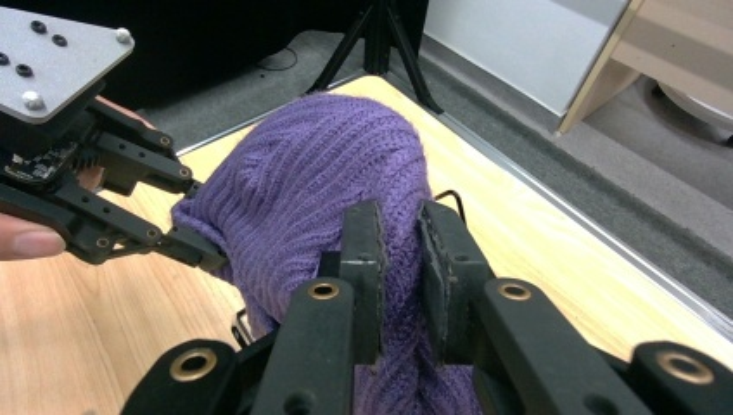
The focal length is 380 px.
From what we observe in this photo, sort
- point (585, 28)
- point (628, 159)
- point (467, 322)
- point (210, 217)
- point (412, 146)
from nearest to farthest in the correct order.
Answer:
point (467, 322) < point (412, 146) < point (210, 217) < point (585, 28) < point (628, 159)

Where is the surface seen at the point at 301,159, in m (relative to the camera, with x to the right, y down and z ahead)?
(-0.024, -0.018, 0.144)

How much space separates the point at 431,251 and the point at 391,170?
36mm

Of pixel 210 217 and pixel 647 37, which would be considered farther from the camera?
pixel 647 37

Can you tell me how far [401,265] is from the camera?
9.6 cm

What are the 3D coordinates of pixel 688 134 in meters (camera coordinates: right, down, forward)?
(1.214, -0.275, 1.401)

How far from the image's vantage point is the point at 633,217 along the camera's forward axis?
1.166m

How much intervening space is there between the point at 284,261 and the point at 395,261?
5.6 centimetres

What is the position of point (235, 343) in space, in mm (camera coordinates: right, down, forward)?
(-123, 129, 353)

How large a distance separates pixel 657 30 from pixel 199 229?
130.9cm

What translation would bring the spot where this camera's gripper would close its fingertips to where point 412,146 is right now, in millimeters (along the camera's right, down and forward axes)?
(7, -27, 13)

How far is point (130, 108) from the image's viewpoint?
52.51 inches

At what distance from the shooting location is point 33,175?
0.552 ft

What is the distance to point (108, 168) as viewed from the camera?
218 mm

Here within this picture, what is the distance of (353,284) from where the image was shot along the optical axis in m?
0.076

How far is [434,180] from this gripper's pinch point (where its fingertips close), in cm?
38.1

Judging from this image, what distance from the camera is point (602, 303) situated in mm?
388

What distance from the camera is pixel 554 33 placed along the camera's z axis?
4.013 ft

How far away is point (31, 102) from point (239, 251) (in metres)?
0.096

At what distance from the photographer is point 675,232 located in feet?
3.715

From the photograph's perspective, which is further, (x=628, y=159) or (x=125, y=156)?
(x=628, y=159)

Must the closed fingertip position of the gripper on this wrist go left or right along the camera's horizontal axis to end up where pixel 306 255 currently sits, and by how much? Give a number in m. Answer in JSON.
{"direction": "left", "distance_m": 0.029}

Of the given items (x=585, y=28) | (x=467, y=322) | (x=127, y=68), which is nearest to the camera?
(x=467, y=322)

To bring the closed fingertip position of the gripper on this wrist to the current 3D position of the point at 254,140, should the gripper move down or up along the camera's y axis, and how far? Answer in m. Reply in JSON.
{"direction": "up", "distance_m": 0.037}

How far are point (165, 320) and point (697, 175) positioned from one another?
1.625 meters

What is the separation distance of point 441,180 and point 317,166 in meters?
0.366

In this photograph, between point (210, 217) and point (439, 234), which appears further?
point (210, 217)
